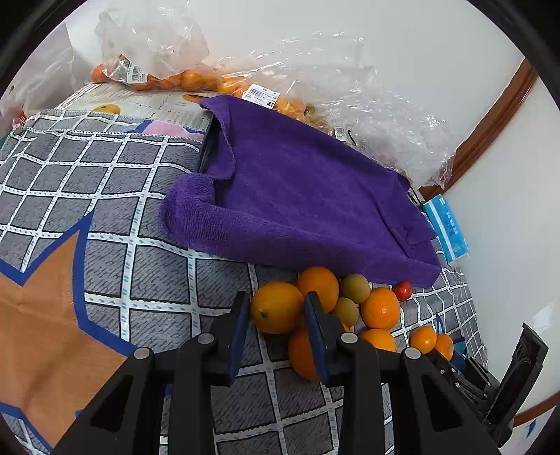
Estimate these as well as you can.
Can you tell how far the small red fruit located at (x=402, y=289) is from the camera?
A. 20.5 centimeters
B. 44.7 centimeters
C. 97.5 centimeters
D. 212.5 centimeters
A. 20.5 centimeters
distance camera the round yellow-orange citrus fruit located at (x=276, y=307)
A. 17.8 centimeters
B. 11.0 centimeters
B. 11.0 centimeters
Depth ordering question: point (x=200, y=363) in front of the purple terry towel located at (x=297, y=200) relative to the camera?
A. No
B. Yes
B. Yes
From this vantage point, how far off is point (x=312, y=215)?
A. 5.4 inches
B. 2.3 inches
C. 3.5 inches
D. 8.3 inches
D. 8.3 inches
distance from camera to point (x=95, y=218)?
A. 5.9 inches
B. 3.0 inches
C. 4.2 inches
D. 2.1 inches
C. 4.2 inches
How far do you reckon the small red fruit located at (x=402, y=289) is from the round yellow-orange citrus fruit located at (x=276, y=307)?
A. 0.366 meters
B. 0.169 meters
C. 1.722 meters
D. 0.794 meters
B. 0.169 meters
